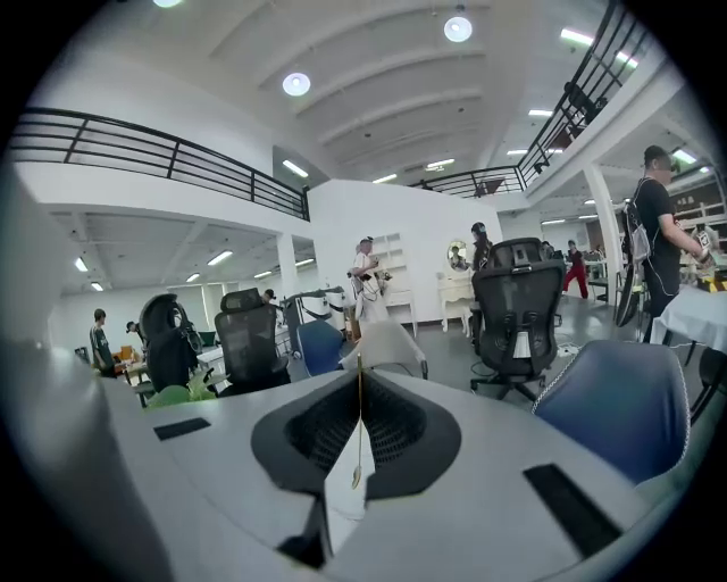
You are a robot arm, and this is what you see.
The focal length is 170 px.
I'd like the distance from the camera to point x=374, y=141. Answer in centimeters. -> 496.1 centimeters.
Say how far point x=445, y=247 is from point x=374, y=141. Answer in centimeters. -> 501.4 centimeters.
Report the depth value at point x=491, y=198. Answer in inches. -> 141.1 inches.
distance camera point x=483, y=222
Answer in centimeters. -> 264.9 centimeters.
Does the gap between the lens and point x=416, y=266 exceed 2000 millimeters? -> Yes.
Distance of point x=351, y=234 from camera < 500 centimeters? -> Yes.
